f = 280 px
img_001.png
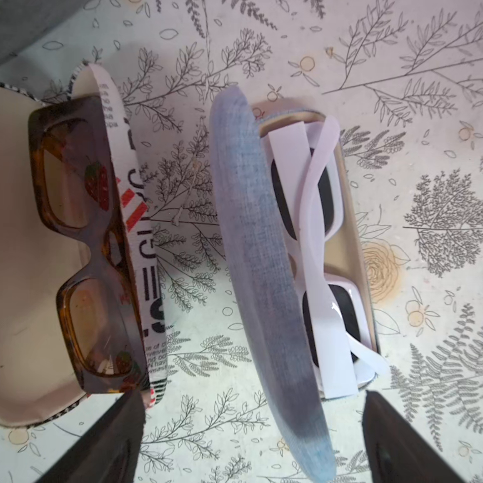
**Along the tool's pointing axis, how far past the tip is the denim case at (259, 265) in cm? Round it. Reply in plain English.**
Roughly 2 cm ahead of the tips.

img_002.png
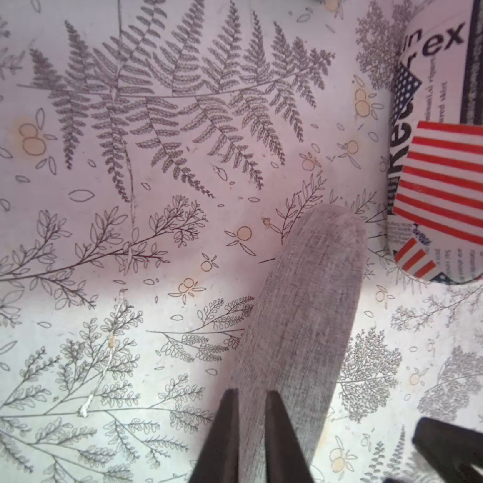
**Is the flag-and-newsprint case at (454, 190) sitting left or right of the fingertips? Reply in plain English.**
From what I can see, right.

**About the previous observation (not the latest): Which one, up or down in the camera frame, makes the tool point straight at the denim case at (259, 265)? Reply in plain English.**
That's a move up.

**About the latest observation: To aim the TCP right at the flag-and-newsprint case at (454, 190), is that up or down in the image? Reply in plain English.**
Move up in the image.

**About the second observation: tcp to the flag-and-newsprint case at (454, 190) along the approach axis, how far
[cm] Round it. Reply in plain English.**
Estimated 8 cm.

